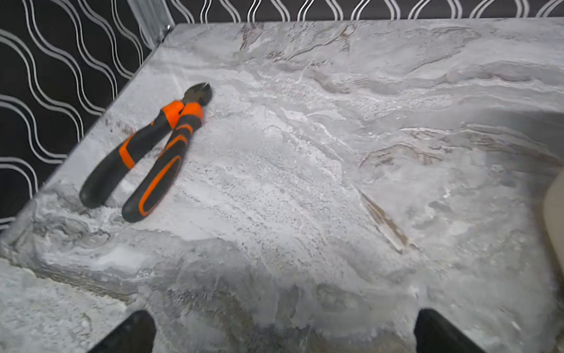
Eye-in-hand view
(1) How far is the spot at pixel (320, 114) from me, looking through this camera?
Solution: 267 mm
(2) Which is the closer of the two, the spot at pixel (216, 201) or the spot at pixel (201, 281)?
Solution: the spot at pixel (201, 281)
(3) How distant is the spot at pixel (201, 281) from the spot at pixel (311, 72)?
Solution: 232 mm
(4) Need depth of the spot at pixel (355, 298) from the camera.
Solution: 166 mm
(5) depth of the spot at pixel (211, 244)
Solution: 199 mm
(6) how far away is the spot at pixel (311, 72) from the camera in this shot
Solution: 310 mm
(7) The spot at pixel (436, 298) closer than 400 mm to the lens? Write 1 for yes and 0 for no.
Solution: 1
